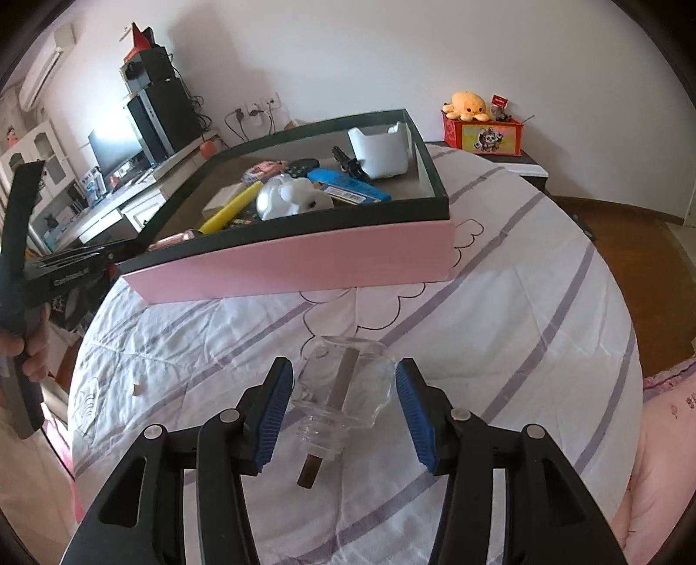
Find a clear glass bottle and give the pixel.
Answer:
[344, 391]

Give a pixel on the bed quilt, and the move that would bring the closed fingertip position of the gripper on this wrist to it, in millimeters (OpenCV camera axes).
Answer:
(500,348), offset (81, -11, -10)

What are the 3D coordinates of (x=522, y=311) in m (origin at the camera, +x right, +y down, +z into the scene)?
(0.103, 0.008, 0.128)

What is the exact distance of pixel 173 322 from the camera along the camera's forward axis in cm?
19.3

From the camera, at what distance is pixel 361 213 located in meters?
0.132

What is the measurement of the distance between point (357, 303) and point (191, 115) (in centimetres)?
135.4

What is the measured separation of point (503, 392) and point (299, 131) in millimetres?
348

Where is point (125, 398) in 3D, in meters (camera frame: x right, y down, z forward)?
(-0.174, 0.081, 0.151)

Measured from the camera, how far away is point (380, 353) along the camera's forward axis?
11.8cm

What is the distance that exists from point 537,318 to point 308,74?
1.262 meters

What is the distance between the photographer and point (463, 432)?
6.7cm

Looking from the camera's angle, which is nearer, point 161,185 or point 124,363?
point 124,363

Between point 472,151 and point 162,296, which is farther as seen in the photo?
point 472,151

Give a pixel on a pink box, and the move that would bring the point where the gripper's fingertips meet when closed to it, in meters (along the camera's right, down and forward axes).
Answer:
(305, 261), offset (-0.023, -0.059, 0.031)

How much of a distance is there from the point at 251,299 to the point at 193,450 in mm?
135

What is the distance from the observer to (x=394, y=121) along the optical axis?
271 mm

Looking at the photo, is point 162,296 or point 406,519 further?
point 162,296

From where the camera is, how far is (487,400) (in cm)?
10.5

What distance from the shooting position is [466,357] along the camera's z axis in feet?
0.400

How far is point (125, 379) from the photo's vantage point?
0.164m
